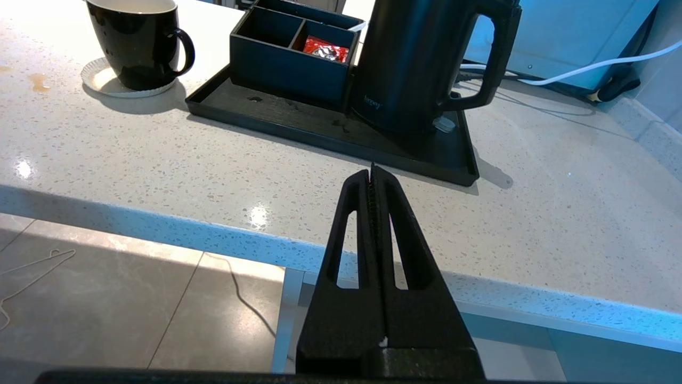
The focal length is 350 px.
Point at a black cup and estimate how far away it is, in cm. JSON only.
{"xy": [136, 43], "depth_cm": 37.5}
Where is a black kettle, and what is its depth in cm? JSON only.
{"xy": [410, 64], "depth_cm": 40.6}
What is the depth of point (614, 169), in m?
0.489
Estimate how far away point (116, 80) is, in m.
0.409
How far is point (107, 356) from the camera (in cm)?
95.2
